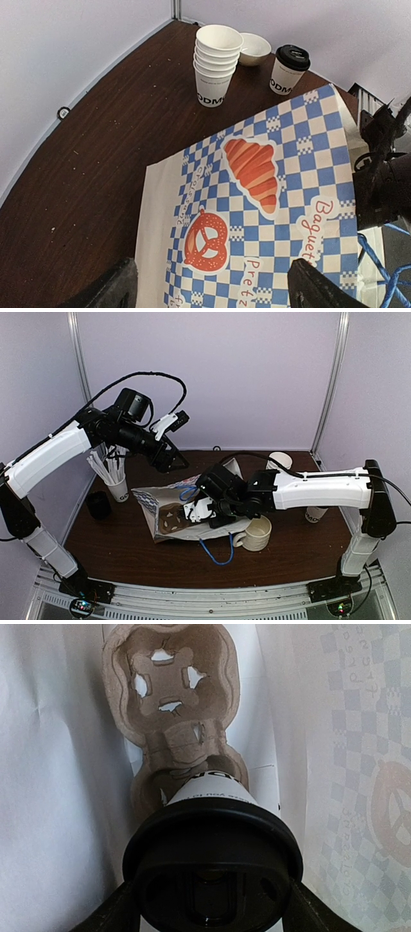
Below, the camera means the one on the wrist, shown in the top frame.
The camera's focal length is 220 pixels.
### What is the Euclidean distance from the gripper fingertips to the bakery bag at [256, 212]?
0.105 meters away.

